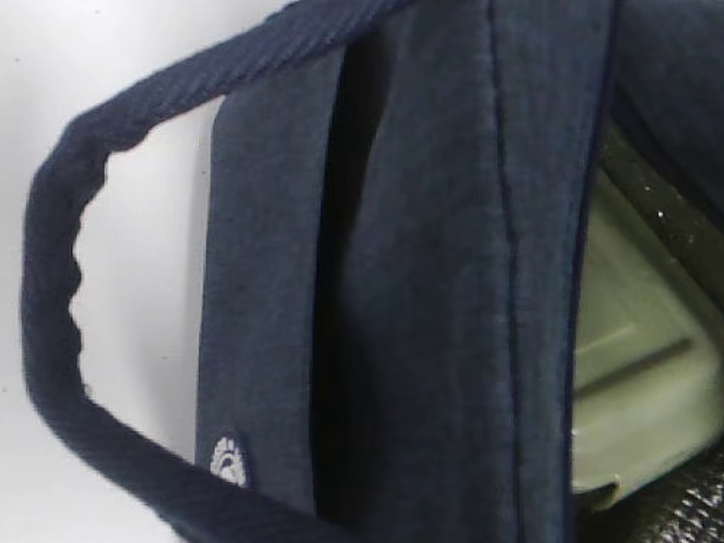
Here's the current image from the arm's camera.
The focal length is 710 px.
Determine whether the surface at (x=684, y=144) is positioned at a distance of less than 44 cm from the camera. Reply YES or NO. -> YES
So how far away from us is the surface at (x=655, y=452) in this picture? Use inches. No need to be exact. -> 9 in
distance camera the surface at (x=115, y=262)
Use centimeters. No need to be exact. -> 30 cm
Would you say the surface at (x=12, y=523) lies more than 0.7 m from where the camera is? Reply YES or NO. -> NO
